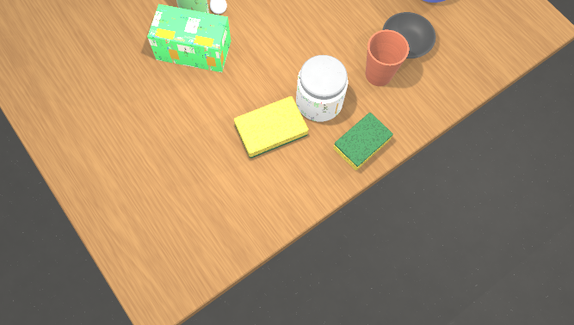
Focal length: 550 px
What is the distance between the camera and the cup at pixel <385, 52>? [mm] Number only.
972
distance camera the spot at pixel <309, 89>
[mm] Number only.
875
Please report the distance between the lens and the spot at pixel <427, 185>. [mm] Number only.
1869
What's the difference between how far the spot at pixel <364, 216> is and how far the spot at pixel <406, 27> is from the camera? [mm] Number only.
801
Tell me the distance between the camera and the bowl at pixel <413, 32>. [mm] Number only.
1025
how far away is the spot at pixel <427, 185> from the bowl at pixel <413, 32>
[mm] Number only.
933
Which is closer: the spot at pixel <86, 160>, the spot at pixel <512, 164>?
spot at pixel <86, 160>
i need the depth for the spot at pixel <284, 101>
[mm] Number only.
945
